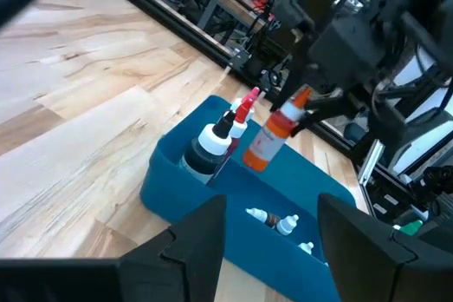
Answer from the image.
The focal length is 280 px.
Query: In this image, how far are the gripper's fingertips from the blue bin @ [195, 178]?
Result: 0.141 metres from the fingertips.
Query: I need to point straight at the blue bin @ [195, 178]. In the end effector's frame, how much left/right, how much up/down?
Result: It's 0.056 metres to the left and 0.042 metres down.
